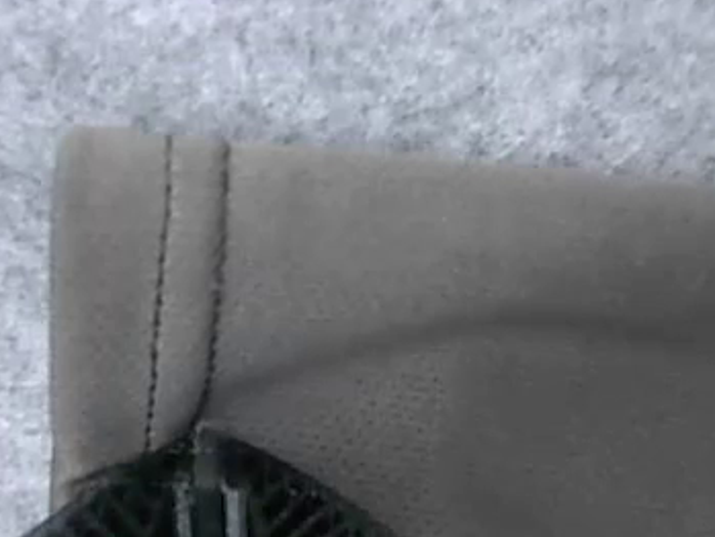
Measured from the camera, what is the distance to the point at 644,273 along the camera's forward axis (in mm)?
122

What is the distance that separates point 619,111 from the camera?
0.407 feet

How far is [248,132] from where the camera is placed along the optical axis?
4.62 inches

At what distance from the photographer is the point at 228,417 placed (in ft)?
0.39

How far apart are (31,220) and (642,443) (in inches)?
3.27

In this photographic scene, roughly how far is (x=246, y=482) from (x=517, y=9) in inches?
2.66

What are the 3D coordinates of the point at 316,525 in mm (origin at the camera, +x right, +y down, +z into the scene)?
(-4, 28, 101)

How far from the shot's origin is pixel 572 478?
0.12 m

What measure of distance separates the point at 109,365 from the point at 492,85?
6.0cm

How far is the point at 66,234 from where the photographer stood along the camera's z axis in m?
0.11

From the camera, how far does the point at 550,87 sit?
123 millimetres

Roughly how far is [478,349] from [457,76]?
35 mm

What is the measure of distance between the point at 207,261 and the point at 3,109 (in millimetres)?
32

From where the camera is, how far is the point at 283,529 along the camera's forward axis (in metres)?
0.10

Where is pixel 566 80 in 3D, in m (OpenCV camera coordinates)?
(0.026, -0.024, 0.123)

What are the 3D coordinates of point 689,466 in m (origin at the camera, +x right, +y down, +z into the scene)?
(0.042, 0.025, 0.125)

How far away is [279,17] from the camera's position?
11.7 centimetres

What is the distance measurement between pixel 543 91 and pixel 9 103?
0.07 meters
